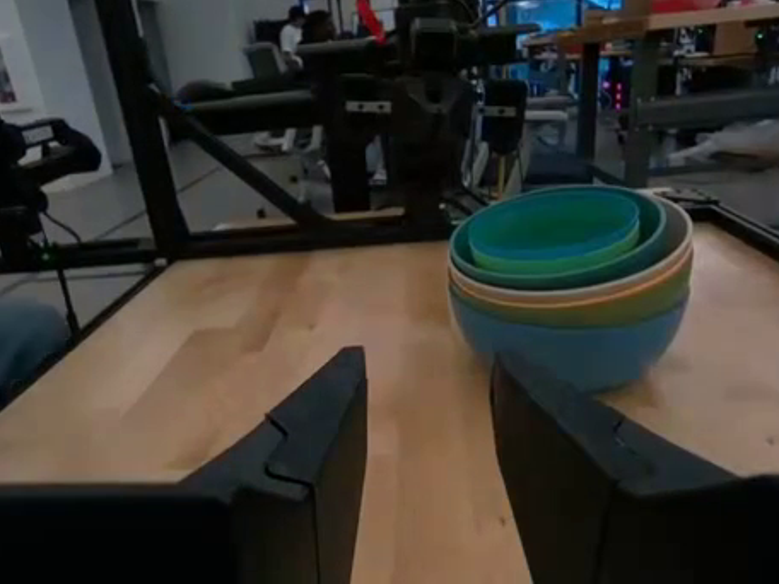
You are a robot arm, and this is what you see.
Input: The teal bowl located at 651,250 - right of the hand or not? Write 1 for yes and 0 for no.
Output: 1
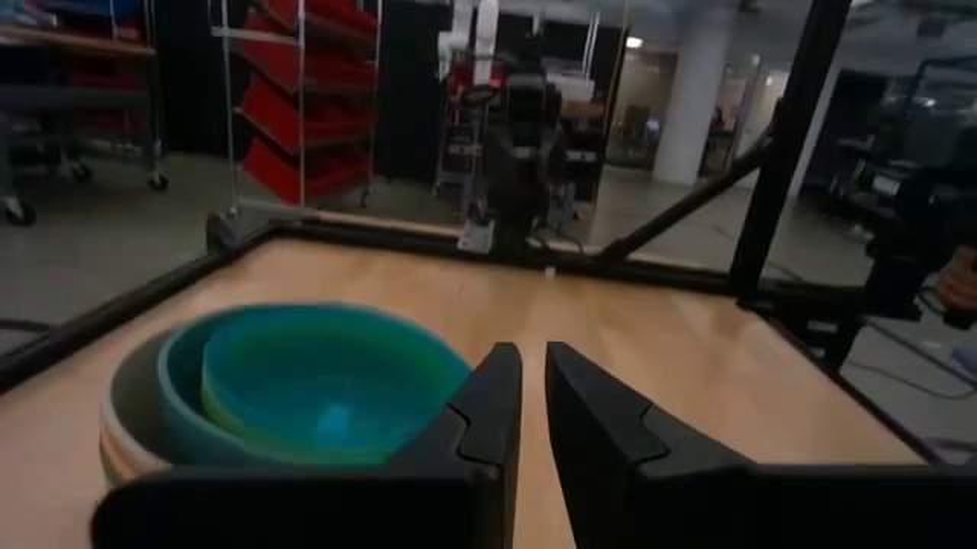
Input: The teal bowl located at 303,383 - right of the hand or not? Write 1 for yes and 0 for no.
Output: 0
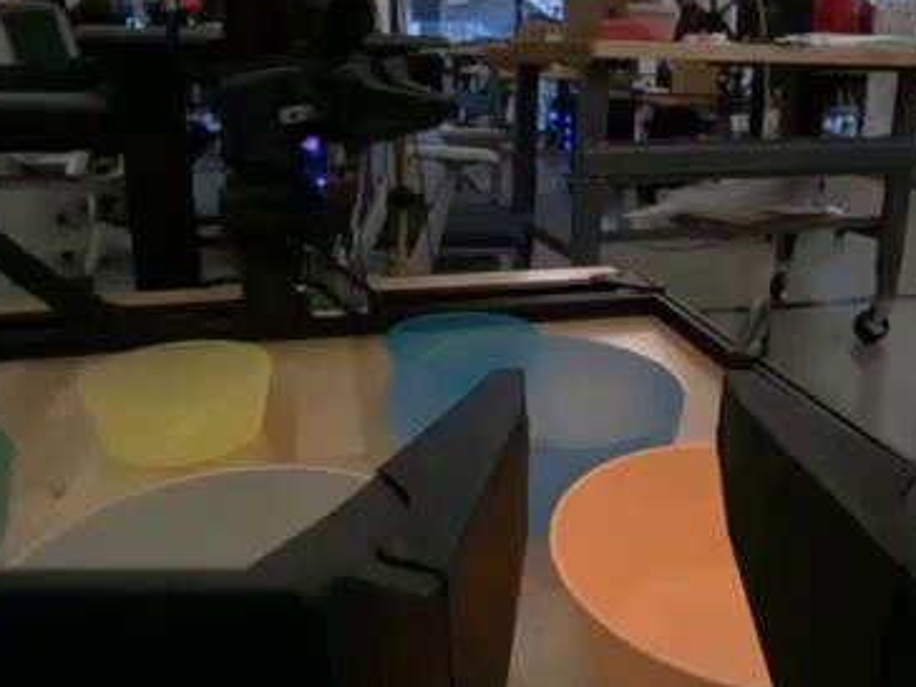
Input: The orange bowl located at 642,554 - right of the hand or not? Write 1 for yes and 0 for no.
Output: 1
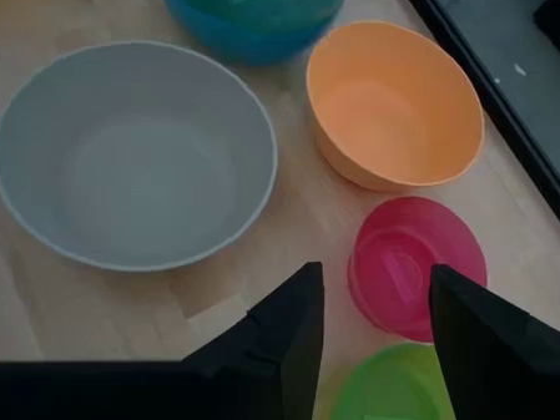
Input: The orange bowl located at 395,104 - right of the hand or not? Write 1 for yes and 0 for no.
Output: 1
